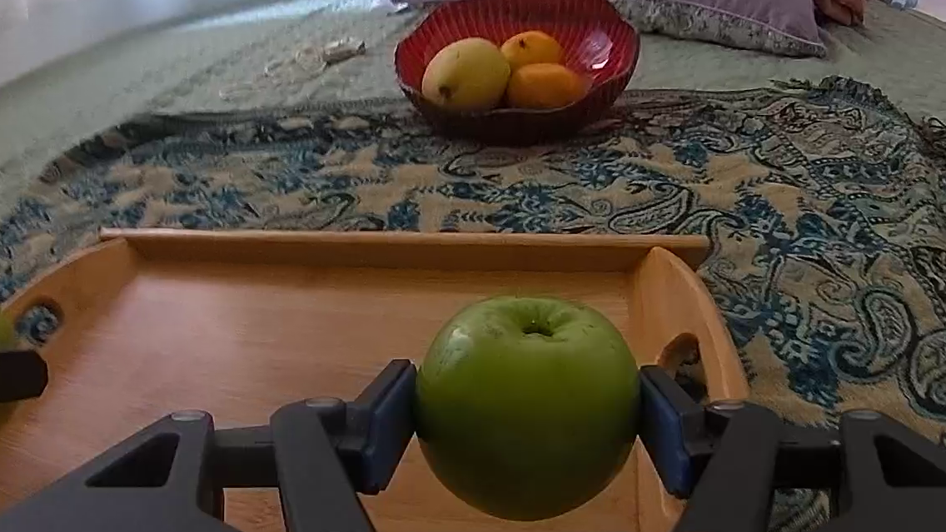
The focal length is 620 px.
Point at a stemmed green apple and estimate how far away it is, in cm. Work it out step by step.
Pixel: (525, 407)
Edges: (417, 399), (637, 418)
Size in the image = √((637 - 417)² + (418 - 399)²) = 221 px
Real size ≈ 4.3 cm
Distance from the camera = focal length · real size / size in the image = 620 · 4.3 / 221 = 12.1 cm
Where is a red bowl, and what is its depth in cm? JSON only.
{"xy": [609, 42], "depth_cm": 54.4}
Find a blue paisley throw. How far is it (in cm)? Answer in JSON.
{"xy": [868, 259], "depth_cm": 30.8}
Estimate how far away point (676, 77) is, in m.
0.649
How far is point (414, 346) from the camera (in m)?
0.276
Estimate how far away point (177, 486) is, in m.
0.064
